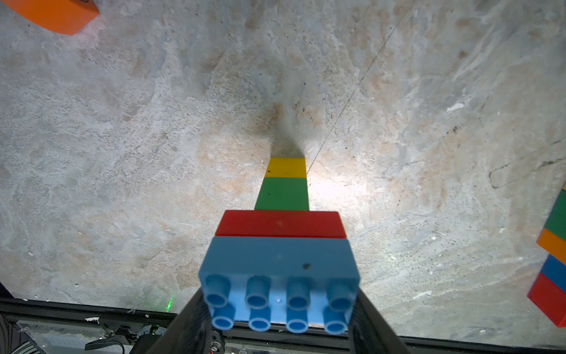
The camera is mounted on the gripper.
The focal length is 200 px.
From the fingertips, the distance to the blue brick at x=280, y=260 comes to 0.9 in.
